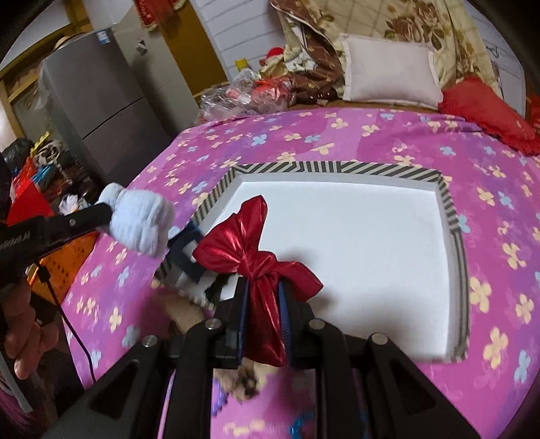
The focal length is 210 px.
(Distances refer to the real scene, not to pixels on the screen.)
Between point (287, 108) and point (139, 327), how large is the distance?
32.86 inches

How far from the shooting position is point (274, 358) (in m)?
0.094

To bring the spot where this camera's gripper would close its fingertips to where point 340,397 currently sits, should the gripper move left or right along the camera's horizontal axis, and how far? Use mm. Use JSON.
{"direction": "right", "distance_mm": 22}

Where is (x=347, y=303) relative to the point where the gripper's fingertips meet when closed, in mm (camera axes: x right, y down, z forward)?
(79, 31, 43)

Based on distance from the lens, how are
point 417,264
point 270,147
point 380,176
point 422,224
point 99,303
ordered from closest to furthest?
point 417,264 → point 422,224 → point 380,176 → point 99,303 → point 270,147

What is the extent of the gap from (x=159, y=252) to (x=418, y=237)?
0.846 feet

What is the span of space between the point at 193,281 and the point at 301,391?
18.0 cm

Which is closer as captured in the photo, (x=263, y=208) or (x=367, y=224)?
(x=263, y=208)

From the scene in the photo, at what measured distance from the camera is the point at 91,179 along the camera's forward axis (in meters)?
1.035

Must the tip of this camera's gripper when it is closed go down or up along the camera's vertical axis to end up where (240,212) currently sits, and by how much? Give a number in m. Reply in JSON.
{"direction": "up", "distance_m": 0.049}

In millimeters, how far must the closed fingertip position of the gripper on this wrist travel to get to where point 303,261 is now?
101

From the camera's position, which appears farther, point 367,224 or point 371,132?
point 371,132

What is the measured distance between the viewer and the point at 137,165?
1.120m

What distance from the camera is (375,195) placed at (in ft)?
0.791

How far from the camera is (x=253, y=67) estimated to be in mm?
878

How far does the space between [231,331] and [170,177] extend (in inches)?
21.84

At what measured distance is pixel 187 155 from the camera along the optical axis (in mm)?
594

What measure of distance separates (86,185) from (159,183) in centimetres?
89.9

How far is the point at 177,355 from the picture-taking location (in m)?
0.063

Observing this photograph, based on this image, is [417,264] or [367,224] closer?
[417,264]

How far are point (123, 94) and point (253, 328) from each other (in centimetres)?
149.6

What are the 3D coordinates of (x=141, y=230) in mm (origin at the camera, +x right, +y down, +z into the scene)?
(-89, -1, 137)

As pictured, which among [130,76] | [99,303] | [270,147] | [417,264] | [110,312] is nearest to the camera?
[417,264]

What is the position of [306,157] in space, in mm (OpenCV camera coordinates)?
(80, -128, 335)

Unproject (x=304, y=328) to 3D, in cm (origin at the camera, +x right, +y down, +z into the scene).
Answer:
(1.8, 4.0, 7.8)

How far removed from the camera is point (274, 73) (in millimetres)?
745

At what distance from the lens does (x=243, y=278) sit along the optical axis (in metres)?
0.116
